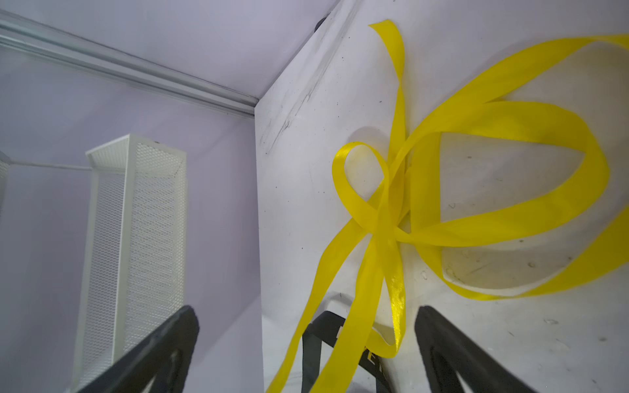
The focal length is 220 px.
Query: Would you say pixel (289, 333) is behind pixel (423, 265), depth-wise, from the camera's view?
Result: yes
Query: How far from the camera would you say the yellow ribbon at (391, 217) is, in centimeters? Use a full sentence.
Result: The camera's distance to the yellow ribbon at (391, 217) comes out to 17.9 cm.
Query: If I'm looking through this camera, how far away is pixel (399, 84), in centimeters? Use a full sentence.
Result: From the lens, pixel (399, 84) is about 19.1 cm away.
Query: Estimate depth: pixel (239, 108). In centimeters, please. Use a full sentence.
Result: The depth of pixel (239, 108) is 47.1 cm.
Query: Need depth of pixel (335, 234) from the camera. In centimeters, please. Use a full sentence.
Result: The depth of pixel (335, 234) is 24.6 cm.
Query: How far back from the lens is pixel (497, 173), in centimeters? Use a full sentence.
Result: The range from the camera to pixel (497, 173) is 13.5 cm.
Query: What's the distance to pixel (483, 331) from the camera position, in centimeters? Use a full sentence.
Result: Pixel (483, 331) is at a depth of 13.7 cm.
